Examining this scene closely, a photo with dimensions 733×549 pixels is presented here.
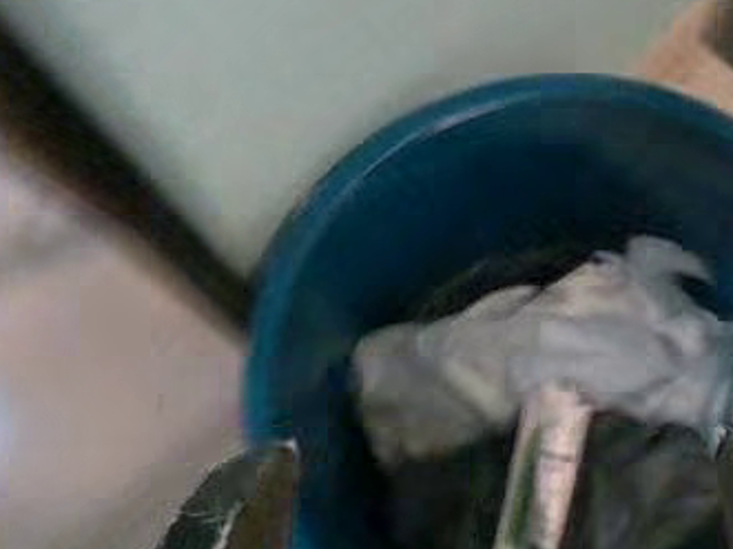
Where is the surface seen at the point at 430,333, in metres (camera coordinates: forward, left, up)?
(0.557, -0.040, -0.037)

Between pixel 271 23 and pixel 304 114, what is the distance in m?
0.068

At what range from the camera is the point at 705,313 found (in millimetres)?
545

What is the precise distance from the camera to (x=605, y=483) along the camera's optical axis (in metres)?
0.500

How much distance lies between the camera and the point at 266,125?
40.7 cm

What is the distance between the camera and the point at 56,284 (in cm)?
81.8

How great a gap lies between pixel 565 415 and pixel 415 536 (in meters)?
0.129

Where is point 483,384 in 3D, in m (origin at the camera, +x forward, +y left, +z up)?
(0.524, -0.069, -0.065)

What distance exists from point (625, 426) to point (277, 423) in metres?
0.197

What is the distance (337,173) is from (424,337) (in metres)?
0.134

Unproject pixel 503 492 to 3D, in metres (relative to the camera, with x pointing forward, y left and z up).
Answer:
(0.522, -0.081, -0.129)

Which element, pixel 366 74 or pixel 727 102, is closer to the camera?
pixel 366 74

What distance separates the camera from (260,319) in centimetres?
47.7

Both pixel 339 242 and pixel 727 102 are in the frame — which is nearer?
pixel 339 242

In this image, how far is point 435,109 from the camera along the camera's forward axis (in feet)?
1.580

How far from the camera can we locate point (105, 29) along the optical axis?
30.7 centimetres

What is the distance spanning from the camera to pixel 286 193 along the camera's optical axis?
18.09 inches

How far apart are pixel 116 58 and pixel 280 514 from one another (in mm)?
252

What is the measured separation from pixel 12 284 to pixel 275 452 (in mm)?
783

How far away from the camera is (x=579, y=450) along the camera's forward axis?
1.639 ft
